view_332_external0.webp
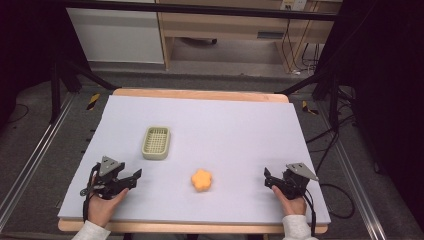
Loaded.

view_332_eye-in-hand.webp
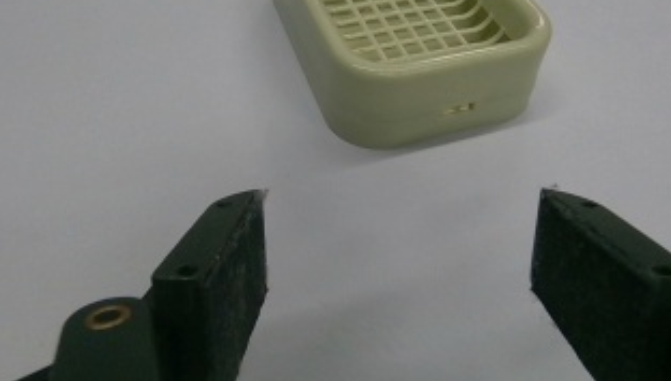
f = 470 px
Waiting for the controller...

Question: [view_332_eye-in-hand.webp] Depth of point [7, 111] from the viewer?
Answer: 0.182 m.

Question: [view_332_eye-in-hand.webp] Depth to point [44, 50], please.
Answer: 0.204 m.

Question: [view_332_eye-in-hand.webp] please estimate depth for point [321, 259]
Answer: 0.145 m.

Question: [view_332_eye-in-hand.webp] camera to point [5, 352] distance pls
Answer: 0.127 m.

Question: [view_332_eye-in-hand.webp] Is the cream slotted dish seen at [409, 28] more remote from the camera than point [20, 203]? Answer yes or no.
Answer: Yes.

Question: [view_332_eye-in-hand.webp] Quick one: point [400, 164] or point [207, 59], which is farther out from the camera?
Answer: Point [207, 59].

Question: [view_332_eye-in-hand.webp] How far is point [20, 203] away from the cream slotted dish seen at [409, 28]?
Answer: 0.155 m.

